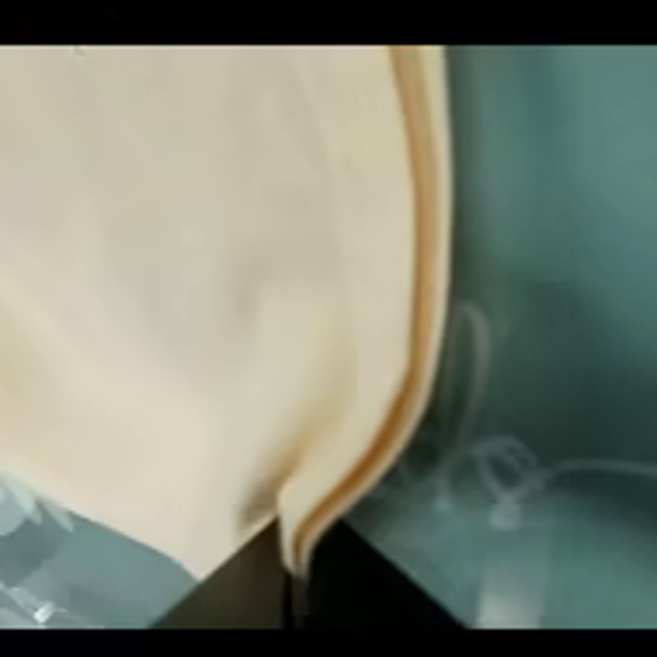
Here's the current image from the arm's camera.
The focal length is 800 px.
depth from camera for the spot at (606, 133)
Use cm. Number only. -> 11.2
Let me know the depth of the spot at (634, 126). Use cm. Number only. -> 10.9
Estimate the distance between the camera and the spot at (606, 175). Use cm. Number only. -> 11.5
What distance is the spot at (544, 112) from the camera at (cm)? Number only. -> 11.5
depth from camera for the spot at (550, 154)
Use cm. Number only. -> 11.8
